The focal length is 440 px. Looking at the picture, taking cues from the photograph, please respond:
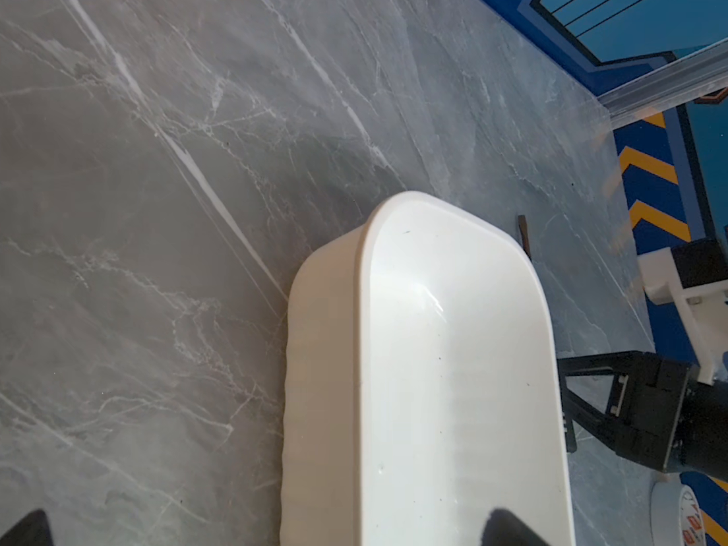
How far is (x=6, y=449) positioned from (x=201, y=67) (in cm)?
18.2

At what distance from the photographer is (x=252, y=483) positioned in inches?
7.67

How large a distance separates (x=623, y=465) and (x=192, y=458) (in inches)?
19.74

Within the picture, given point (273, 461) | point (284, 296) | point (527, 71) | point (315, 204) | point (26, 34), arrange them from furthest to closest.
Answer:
point (527, 71), point (315, 204), point (284, 296), point (273, 461), point (26, 34)

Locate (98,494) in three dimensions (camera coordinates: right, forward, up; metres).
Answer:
(-0.098, 0.146, -0.077)

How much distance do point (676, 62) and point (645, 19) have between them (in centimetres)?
13.5

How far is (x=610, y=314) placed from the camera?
58.7 cm

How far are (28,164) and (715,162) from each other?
0.84 m

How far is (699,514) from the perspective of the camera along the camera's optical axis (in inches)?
23.55

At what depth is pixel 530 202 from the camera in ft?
1.59

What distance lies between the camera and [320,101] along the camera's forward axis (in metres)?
0.28

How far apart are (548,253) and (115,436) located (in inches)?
17.44

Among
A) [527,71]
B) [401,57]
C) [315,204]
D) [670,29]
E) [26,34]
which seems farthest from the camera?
[670,29]

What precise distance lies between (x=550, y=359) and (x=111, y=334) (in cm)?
24.2

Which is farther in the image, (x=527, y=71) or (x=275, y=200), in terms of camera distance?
(x=527, y=71)

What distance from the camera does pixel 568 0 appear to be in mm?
577

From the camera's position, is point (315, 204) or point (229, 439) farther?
point (315, 204)

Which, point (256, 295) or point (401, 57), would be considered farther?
point (401, 57)

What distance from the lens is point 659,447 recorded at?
0.31 metres

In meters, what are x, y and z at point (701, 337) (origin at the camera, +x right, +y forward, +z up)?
(0.214, 0.342, -0.040)

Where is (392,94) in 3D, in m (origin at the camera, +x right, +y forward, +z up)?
(0.016, 0.340, 0.122)

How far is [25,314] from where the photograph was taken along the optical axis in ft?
0.45

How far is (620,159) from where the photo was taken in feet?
2.64
